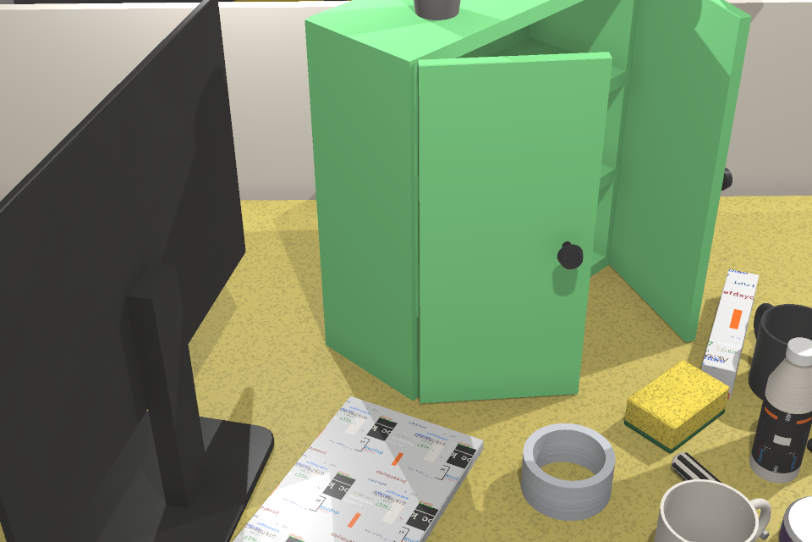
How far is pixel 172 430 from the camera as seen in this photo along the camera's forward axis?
3.642 feet

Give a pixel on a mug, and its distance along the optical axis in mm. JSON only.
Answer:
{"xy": [710, 514], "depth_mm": 1110}

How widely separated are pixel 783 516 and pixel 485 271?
39.2 cm

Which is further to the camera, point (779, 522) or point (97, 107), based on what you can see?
point (779, 522)

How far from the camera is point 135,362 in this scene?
1.062m

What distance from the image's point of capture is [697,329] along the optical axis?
1.426m

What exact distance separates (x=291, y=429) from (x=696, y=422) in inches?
17.94

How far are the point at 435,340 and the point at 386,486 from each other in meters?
0.174

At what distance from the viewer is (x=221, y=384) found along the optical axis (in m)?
1.348

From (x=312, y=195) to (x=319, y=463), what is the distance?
0.573 meters

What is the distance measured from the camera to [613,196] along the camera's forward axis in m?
1.478

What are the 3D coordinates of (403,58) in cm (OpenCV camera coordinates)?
(-0.2, -20.4, 108.0)

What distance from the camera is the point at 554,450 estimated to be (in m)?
1.225

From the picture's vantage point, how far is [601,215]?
59.15 inches

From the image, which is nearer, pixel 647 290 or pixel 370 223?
pixel 370 223

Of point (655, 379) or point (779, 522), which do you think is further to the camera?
point (655, 379)

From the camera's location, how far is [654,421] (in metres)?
1.241

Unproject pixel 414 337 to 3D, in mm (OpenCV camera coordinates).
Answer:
(10, 75, 1271)

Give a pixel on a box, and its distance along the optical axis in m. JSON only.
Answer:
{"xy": [730, 328], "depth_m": 1.358}
